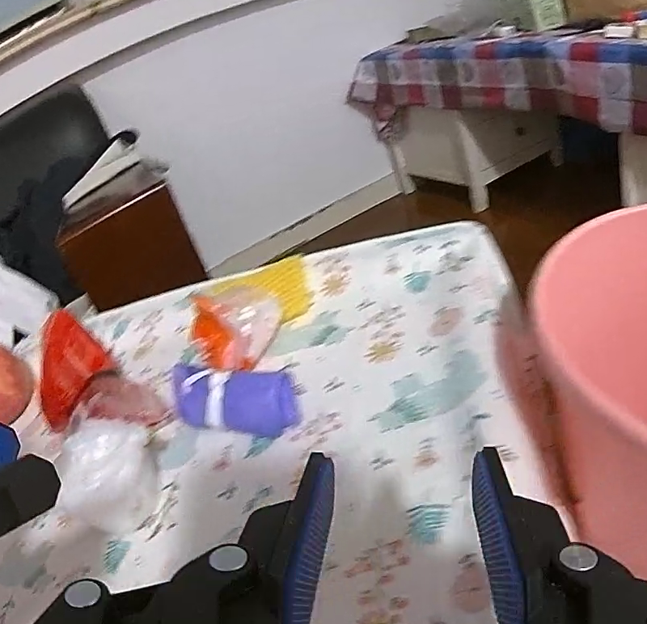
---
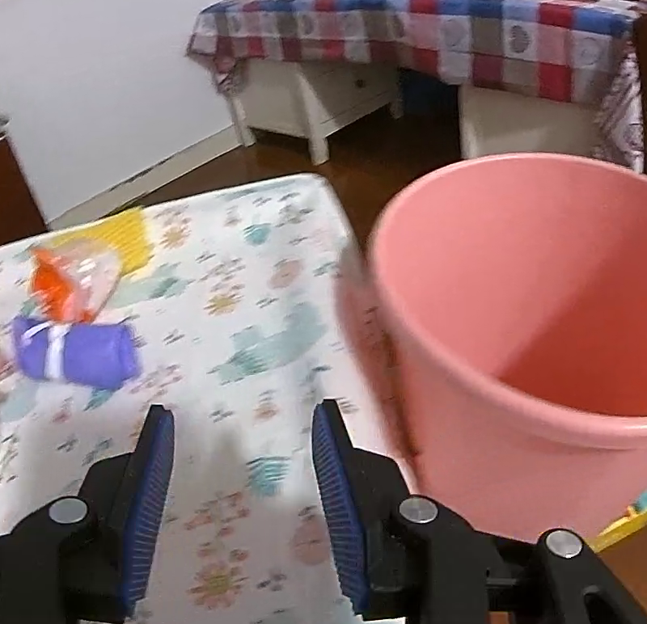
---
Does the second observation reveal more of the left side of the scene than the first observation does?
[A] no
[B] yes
[A]
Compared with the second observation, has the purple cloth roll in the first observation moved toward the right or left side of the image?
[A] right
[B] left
[A]
